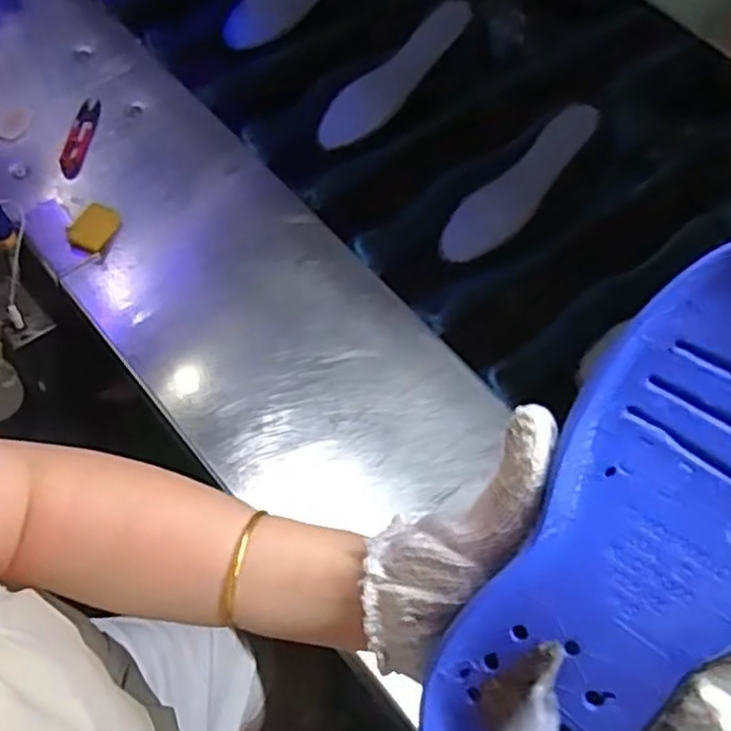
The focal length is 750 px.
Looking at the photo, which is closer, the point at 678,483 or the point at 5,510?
the point at 678,483

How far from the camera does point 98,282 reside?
2.252 ft

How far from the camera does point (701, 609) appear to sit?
10.88 inches

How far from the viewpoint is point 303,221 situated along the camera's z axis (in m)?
0.754

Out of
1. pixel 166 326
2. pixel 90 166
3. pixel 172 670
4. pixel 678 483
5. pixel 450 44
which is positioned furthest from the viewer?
pixel 450 44

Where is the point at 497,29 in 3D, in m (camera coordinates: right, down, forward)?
(0.146, -0.397, 1.000)

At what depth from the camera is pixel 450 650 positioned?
0.987 feet

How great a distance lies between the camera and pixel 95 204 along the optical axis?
2.345 ft

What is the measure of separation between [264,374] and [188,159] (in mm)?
262

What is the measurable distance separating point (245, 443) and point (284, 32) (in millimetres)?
561

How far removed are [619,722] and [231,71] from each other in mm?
838

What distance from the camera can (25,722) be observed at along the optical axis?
0.209 metres

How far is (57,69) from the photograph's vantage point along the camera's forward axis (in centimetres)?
83.3

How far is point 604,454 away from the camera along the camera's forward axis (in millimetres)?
291

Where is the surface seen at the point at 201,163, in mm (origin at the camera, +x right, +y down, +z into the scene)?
(-170, -201, 768)

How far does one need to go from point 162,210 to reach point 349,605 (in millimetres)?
509

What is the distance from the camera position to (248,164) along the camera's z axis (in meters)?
0.776

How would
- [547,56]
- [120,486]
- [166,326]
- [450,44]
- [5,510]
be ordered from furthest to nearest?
[547,56] → [450,44] → [166,326] → [120,486] → [5,510]

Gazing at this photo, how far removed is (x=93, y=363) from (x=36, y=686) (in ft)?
1.897

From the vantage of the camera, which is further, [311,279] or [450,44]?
[450,44]

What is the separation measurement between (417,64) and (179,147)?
0.276 m

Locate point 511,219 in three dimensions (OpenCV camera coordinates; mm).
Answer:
(138, -141, 814)

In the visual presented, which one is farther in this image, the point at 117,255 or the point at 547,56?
the point at 547,56
